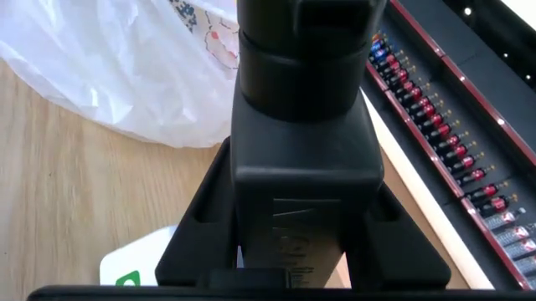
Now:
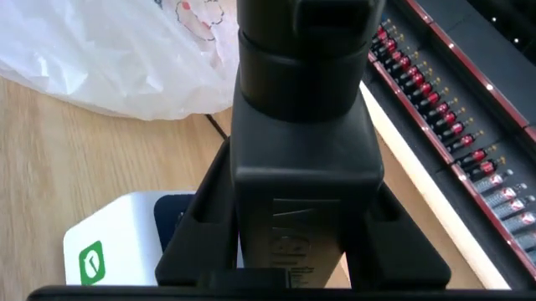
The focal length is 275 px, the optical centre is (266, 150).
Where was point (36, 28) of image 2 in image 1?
[93, 63]
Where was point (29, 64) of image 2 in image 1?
[82, 94]
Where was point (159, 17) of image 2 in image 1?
[201, 56]
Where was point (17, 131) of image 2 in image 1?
[65, 156]
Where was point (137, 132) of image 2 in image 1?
[166, 157]
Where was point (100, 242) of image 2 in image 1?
[137, 272]
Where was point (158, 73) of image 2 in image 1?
[194, 105]
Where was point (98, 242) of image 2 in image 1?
[136, 272]
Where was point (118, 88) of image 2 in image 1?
[156, 117]
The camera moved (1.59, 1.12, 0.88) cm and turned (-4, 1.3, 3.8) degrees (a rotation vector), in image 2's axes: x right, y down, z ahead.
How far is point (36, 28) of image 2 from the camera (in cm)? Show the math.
In image 1: (93, 63)
Lens distortion: small
With the camera's turn undone = (93, 63) rotated by (4, -1.3, -3.8) degrees = (74, 52)
Disparity in x = 74 - 36 = 38 px
Pixels from centre = 74 - 266 = -192 px
Depth = (focal length * move right - pixels from centre * move ahead) / disparity = (275 * 1.59 - (-192) * 0.88) / 38 = (437.25 - (-168.96)) / 38 = 606.21 / 38 = 16.0 cm
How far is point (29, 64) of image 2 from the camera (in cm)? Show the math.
In image 1: (82, 94)
Lens distortion: small
With the camera's turn undone = (82, 94) rotated by (4, -1.3, -3.8) degrees = (66, 86)
Disparity in x = 66 - 29 = 37 px
Pixels from centre = 66 - 266 = -200 px
Depth = (focal length * move right - pixels from centre * move ahead) / disparity = (275 * 1.59 - (-200) * 0.88) / 37 = (437.25 - (-176)) / 37 = 613.25 / 37 = 16.6 cm
